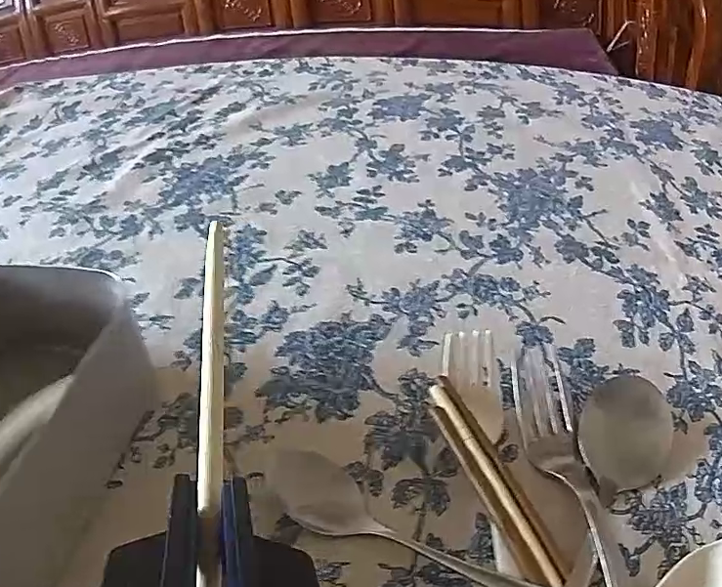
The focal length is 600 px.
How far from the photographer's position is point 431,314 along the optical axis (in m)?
0.30

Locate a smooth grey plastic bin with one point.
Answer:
(57, 364)

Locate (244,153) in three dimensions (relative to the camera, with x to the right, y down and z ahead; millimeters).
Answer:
(-86, -108, 448)

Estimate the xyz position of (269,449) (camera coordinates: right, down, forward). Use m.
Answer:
(-0.036, 0.063, 0.234)

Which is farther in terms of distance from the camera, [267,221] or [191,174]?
[191,174]

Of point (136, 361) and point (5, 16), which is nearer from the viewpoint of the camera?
point (136, 361)

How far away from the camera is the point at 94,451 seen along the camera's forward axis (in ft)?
0.68

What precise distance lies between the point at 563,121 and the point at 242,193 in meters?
0.28

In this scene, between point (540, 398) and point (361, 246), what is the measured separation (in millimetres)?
140

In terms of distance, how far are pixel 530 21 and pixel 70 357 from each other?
1152 mm

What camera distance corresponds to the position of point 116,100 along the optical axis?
581 mm

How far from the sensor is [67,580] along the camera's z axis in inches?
7.18

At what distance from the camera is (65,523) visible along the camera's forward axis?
187mm

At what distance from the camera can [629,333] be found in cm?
28.3

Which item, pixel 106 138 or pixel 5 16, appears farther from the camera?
pixel 5 16

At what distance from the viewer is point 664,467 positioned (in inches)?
8.69

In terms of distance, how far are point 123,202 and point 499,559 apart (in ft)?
1.12

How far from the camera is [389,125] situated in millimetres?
477
